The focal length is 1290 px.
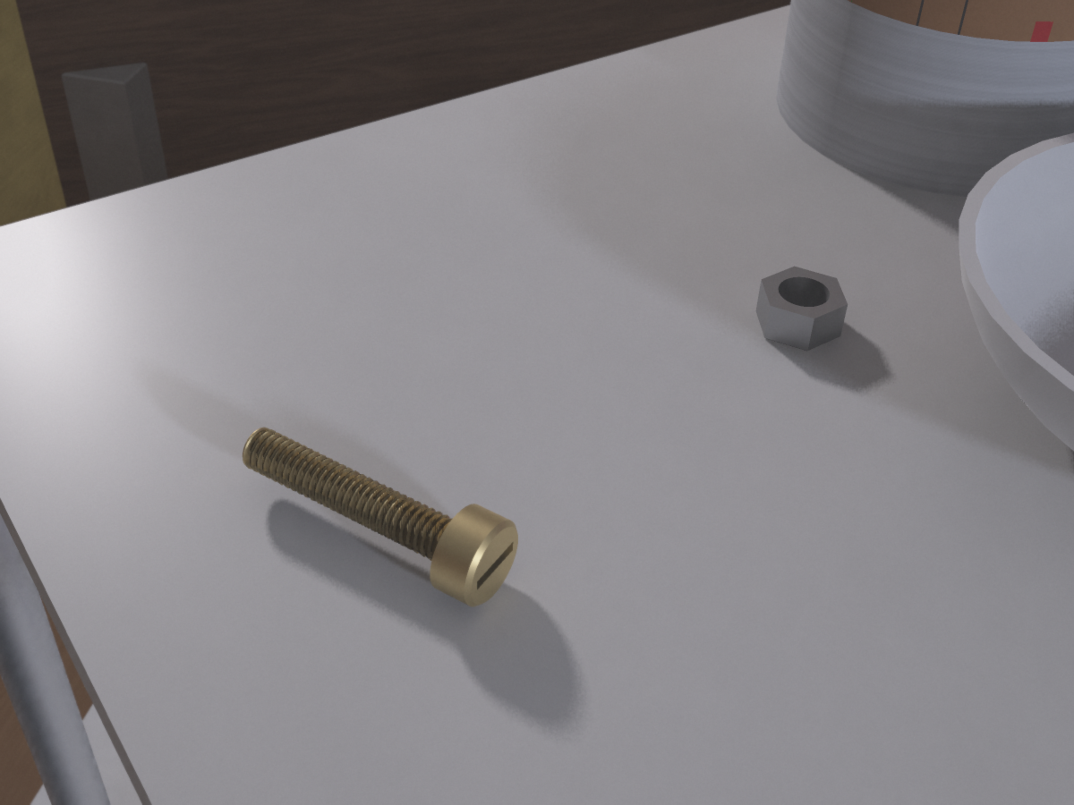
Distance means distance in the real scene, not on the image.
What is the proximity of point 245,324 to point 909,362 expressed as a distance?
5.36 inches

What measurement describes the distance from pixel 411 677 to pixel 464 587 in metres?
0.016

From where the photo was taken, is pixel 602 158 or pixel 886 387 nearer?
pixel 886 387

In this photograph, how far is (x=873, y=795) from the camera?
0.185 meters

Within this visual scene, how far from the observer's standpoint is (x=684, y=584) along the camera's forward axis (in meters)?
0.214

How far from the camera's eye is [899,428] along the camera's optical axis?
0.807 feet

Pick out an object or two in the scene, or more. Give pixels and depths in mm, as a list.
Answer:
- bolt [451, 544]: 201 mm

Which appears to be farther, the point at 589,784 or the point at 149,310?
the point at 149,310

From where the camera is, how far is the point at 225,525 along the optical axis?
222 millimetres

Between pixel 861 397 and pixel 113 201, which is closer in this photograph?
pixel 861 397

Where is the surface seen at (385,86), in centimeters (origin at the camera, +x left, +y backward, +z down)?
(32.6, -276.5, -68.0)

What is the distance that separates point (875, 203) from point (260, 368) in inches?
5.96

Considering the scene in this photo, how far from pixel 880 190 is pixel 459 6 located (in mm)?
2535

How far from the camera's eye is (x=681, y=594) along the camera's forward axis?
0.698 feet

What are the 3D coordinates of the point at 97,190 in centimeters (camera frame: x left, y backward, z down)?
(91.2, -266.8, -44.0)

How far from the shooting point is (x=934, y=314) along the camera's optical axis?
274 millimetres

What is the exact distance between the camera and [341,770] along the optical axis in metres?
0.186

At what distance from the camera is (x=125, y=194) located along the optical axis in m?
0.302
